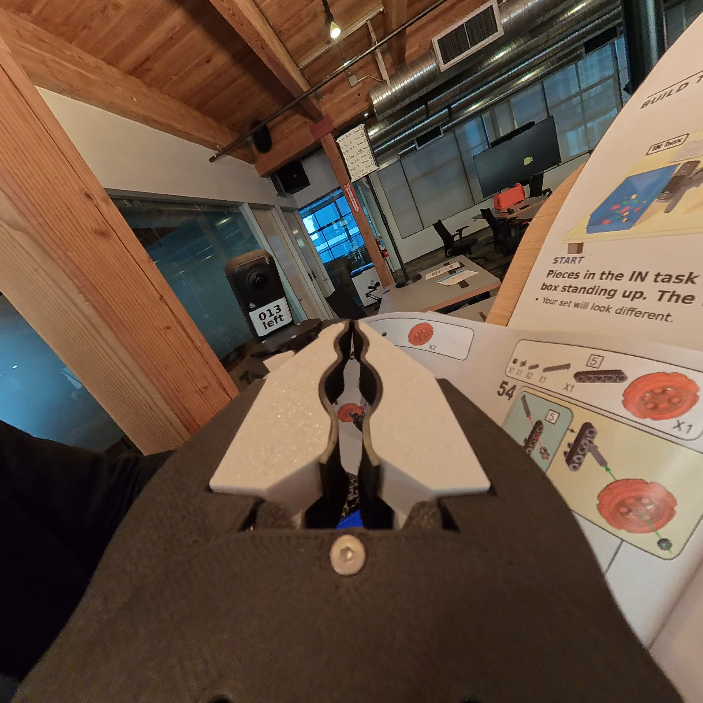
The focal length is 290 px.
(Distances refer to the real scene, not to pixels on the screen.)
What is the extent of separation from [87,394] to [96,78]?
7.863 feet

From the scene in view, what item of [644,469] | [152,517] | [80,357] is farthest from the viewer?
[80,357]

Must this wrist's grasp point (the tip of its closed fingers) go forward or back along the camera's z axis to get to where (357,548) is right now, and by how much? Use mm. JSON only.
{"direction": "back", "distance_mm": 101}

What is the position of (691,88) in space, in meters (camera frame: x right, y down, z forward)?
(0.139, -0.108, 0.120)

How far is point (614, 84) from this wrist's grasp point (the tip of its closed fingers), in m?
7.854

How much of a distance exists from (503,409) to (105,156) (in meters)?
3.083

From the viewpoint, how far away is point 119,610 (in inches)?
1.80

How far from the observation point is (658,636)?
7.9 centimetres

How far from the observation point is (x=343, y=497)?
1.018ft

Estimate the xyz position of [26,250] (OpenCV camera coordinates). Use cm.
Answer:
(-53.0, -16.5, 48.0)

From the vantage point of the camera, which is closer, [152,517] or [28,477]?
[152,517]

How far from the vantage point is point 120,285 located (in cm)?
55.3

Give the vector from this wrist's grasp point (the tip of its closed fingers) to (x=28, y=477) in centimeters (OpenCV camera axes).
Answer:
(-32.4, 14.1, 14.3)

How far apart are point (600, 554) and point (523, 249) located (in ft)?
0.527

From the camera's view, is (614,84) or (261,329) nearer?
(261,329)

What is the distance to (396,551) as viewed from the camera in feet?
0.164

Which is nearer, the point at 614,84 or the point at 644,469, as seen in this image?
the point at 644,469

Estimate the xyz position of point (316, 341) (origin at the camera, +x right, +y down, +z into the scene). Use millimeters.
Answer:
(-13, -4, 113)

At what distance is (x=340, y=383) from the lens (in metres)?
0.108

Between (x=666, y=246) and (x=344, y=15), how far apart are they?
459.6cm

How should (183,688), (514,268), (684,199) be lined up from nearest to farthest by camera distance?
(183,688) → (684,199) → (514,268)

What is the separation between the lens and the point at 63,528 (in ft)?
0.995

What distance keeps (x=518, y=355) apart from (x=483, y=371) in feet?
0.054

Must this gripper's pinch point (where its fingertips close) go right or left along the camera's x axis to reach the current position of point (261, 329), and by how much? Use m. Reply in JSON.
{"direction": "left", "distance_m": 0.091}

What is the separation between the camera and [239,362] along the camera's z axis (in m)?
3.098

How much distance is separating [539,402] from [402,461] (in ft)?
0.236

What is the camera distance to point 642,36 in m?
0.516
